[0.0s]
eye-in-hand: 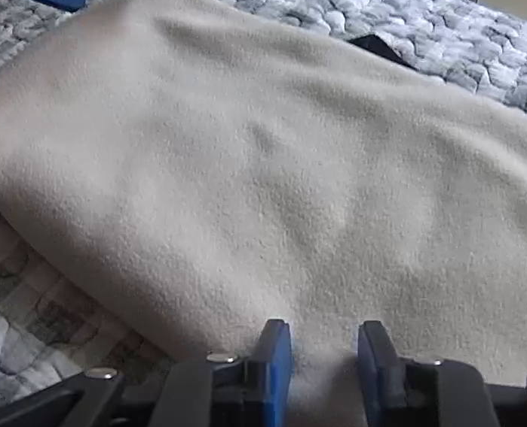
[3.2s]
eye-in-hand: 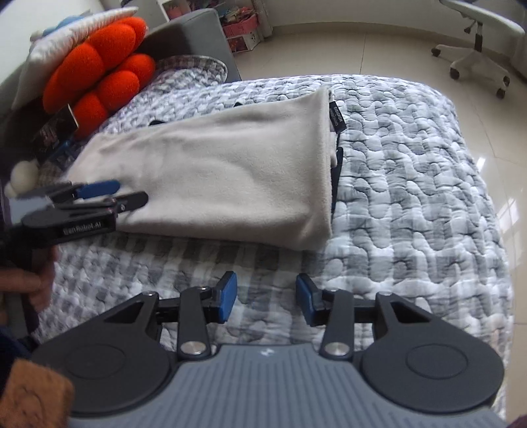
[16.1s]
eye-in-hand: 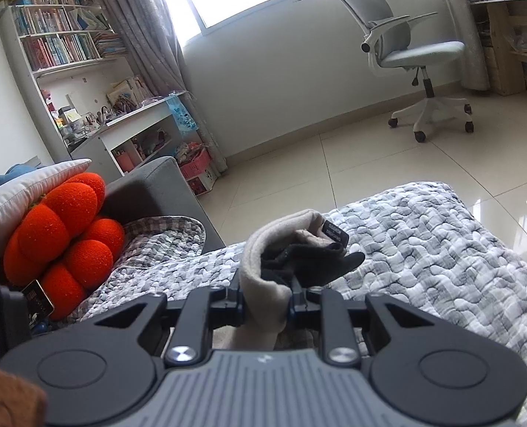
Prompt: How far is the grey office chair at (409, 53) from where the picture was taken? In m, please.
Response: 1.095 metres.

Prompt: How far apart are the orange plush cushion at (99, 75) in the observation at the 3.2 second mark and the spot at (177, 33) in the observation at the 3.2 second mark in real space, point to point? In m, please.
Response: 0.240 metres.

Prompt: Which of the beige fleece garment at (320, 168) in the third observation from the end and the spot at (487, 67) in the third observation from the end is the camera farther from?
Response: The spot at (487, 67) in the third observation from the end.

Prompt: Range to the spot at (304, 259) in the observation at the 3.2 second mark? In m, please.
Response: 0.176 metres.

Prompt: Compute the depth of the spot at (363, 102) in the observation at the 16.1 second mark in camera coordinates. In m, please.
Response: 1.853 metres.

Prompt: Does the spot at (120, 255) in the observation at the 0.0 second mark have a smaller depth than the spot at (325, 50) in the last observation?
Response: Yes.

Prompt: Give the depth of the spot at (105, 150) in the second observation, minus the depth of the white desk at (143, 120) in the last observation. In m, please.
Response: -1.036 metres.

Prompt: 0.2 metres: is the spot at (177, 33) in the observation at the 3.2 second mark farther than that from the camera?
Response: Yes.

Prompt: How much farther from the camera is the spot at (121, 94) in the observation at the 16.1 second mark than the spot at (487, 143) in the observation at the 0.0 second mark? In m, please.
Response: 1.446 metres.

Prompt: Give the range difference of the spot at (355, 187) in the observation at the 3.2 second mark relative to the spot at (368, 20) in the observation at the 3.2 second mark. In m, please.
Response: -1.097 metres.

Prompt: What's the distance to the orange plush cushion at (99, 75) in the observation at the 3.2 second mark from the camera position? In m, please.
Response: 0.440 metres.

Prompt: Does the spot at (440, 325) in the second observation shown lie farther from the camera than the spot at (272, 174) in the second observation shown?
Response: No.

